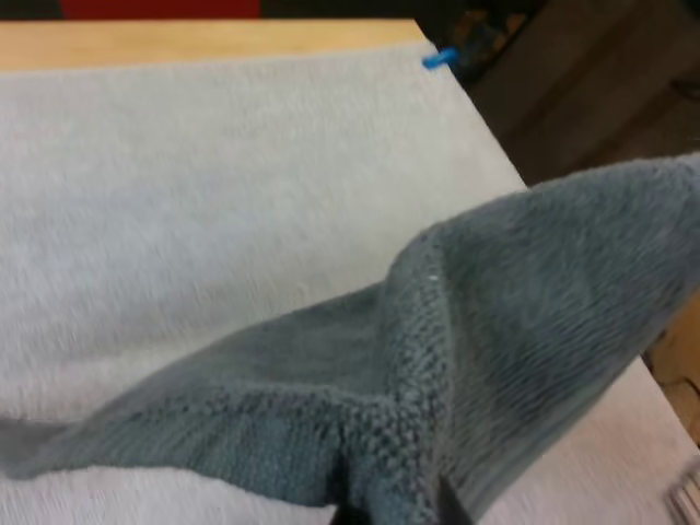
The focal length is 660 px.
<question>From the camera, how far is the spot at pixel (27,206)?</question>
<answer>407mm</answer>
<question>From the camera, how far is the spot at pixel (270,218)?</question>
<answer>474mm</answer>
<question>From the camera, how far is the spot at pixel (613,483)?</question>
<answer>501mm</answer>
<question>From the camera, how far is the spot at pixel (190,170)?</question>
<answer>463mm</answer>
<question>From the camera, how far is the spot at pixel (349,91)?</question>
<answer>556mm</answer>
